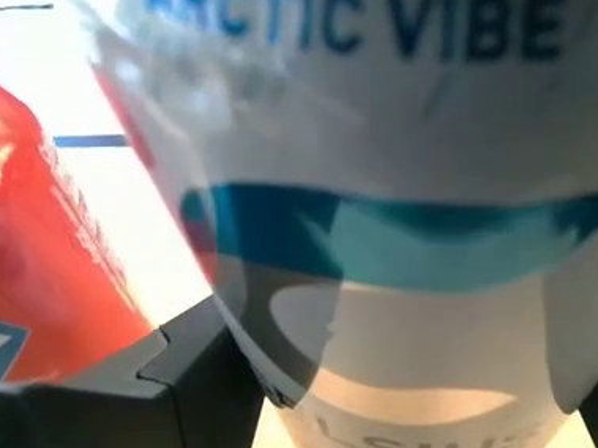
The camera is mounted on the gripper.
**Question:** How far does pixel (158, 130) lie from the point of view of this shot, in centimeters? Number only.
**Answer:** 5.2

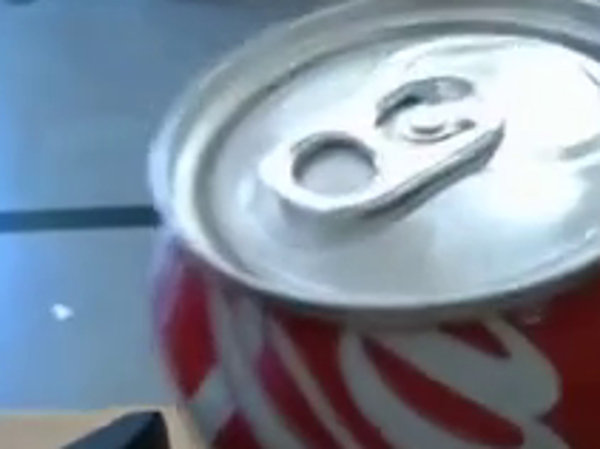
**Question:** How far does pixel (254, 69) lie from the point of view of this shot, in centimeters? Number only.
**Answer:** 10.5

